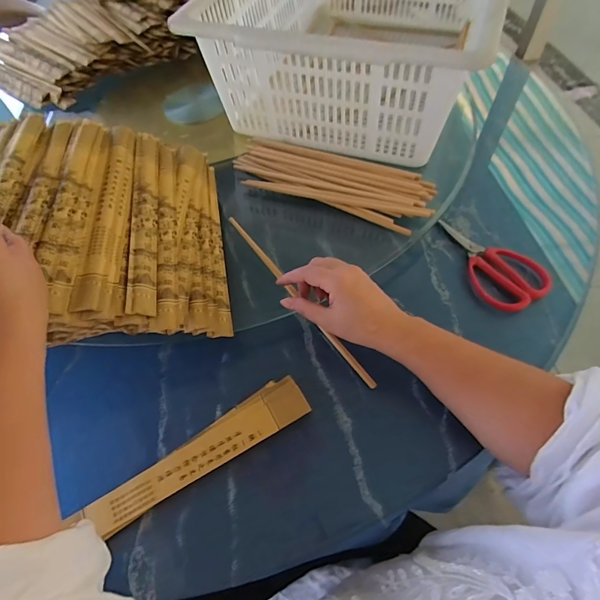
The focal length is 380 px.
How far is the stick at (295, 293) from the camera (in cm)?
43.6
